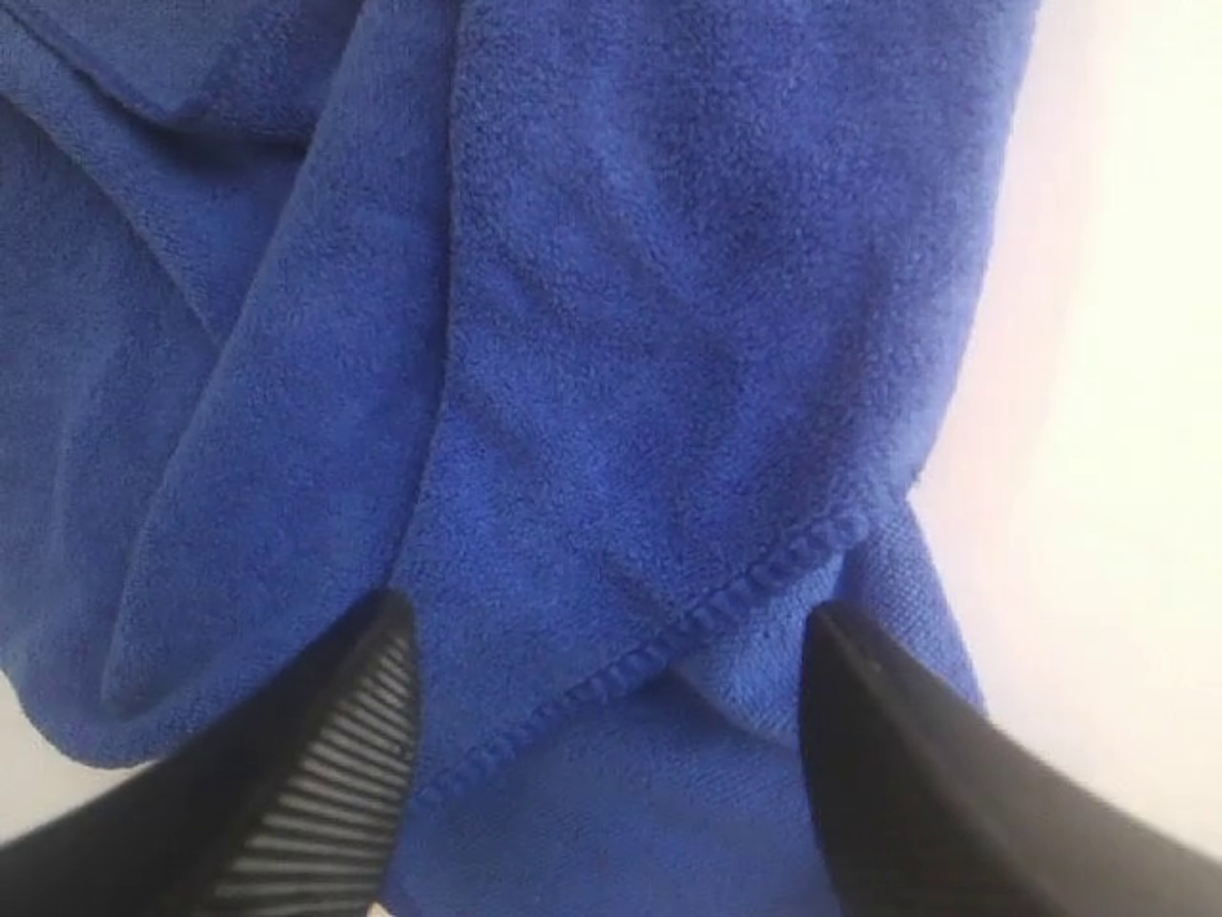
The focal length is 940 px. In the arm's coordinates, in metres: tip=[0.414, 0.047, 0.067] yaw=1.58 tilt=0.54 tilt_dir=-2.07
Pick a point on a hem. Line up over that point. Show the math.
Hem: at (764, 583)
Where the gripper would land: (718, 591)
Offset right in the image ≈ 0.007 m
Offset up in the image ≈ 0.003 m
Image right, in the arm's axes = (cos(yaw), sin(yaw)) = (cos(1.58), sin(1.58)) = (-0.009, 1.000)
Image up, in the arm's axes = (-sin(yaw), cos(yaw)) = (-1.000, -0.009)
Move = offset right * image right + offset up * image up = 0.007 * (-0.009, 1.000) + 0.003 * (-1.000, -0.009) = (-0.003, 0.007) m
Target = tip + move = (0.414, 0.047) + (-0.003, 0.007) = (0.411, 0.054) m
Length of the move = sqrt((-0.003)^2 + 0.007^2) = 0.008 m
Lined up before the move (within 0.02 m)? 0.008 < 0.02, so yes
